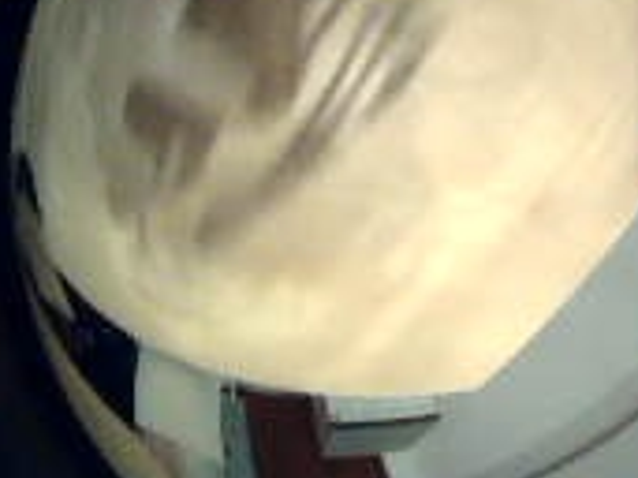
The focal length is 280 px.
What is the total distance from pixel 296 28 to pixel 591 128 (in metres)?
0.168

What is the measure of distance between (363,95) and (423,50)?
1.24 inches

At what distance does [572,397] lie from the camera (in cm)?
50.8

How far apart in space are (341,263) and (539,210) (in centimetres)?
12.8

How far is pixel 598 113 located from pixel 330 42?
0.154m

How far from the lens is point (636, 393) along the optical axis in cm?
34.0

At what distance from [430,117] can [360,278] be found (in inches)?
4.14

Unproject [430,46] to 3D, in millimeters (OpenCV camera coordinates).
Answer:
(37, -77, 94)

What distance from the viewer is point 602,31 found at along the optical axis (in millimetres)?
62

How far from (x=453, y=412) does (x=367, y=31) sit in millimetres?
1225

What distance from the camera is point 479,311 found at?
0.209 m

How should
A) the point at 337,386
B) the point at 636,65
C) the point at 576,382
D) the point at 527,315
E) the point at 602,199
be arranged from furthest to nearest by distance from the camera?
the point at 576,382, the point at 337,386, the point at 527,315, the point at 602,199, the point at 636,65

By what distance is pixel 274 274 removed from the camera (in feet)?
0.601

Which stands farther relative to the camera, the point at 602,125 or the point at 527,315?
the point at 527,315

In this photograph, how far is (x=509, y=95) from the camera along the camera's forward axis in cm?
9.9

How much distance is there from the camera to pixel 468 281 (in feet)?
0.605

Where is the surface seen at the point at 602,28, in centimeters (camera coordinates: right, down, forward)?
(12.5, -10.6, 6.1)

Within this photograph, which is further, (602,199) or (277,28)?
(602,199)

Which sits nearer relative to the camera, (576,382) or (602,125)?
(602,125)

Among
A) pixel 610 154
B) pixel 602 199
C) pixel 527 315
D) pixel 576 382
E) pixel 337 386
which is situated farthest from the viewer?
pixel 576 382

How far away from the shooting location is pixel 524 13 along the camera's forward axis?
7.3 centimetres

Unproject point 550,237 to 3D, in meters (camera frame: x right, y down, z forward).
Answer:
(0.157, 0.008, 0.156)

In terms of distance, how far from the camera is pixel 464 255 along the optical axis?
168 millimetres
